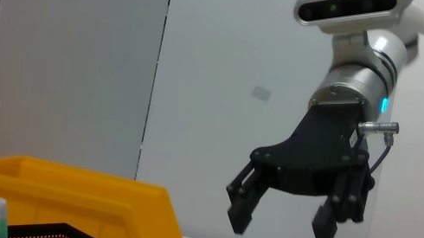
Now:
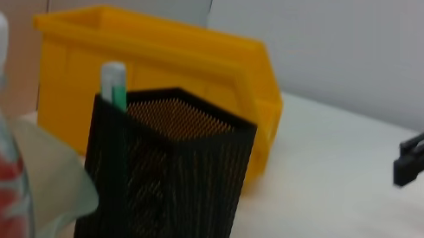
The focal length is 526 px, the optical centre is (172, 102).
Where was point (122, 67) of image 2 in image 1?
[3, 202]
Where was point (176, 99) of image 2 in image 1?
[61, 235]
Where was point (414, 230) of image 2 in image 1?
out of view
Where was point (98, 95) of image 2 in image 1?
out of view
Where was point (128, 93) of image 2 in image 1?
[10, 226]
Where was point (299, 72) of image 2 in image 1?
[220, 221]
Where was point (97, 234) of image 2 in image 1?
out of view
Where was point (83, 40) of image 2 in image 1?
out of view
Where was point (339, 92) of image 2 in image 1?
out of view
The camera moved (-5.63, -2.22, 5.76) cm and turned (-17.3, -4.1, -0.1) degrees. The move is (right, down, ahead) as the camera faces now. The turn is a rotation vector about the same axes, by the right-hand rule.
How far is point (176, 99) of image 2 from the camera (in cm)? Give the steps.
Same point in image 1: (61, 235)
Lens distortion: small
Corrected for the turn = (61, 235) rotated by (17.3, 4.1, 0.1) degrees = (103, 73)
Parallax in x = 103 - 176 = -73 px
Pixels from centre = 103 - 172 = -69 px
Depth = (focal length · move right - pixels from centre · move ahead) / parallax = (526 · (-5.63) - (-69) · 5.76) / (-73) = (-2961.38 - (-397.44)) / (-73) = -2563.94 / (-73) = 35.1 cm
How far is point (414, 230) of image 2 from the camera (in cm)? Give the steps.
Same point in image 1: out of view, so can't triangulate
Depth by eye ≈ 45.7 cm
